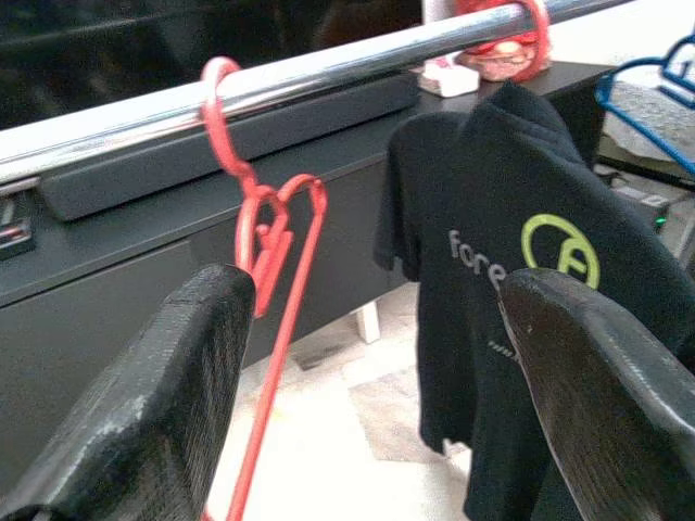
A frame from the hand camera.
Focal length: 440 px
depth from camera for pixel 53,284
613 millimetres
How far is pixel 53,284 away from pixel 204,488?
665 millimetres
What's the z-distance of pixel 300,91 from the camera?
242 millimetres
how far pixel 199,278 from pixel 300,91
180 millimetres
What depth does the camera see pixel 199,278 at?
89 millimetres
Please tell me whether pixel 327,61 or pixel 355,135 is farther from the camera.
Pixel 355,135
